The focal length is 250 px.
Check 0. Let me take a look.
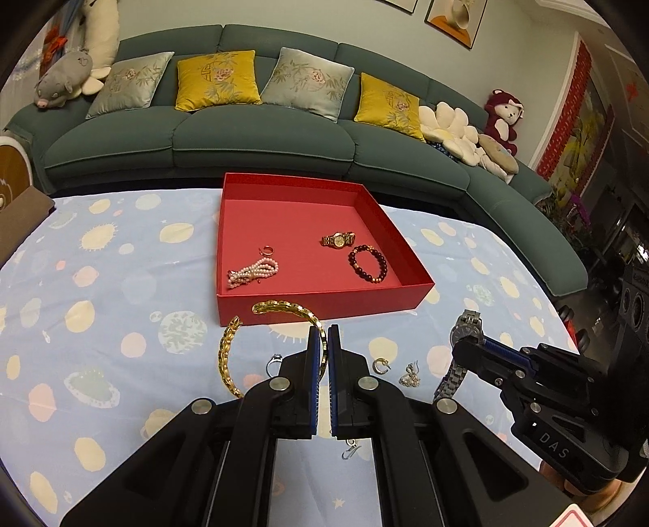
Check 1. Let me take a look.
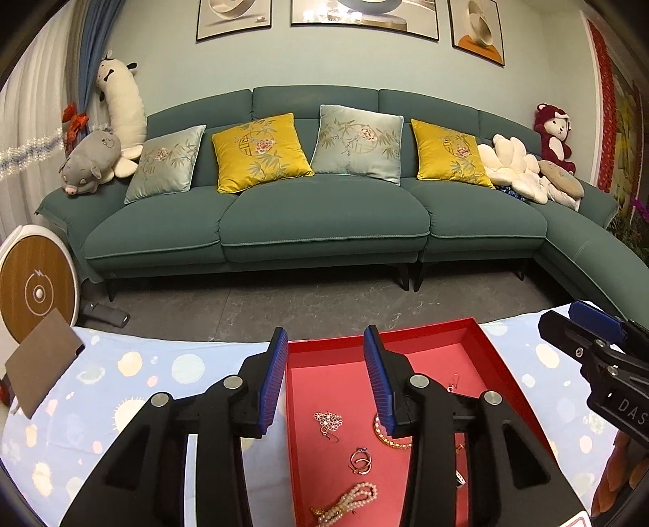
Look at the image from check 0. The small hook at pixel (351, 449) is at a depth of 175 mm.
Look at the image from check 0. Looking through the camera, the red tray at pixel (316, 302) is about 237 mm away.
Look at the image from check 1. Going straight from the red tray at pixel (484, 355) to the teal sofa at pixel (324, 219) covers 613 mm.
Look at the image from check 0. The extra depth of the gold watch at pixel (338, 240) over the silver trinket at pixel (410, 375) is 116 mm.
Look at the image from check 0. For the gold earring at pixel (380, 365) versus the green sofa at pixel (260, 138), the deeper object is the green sofa.
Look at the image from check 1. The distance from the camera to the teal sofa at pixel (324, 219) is 767 mm.
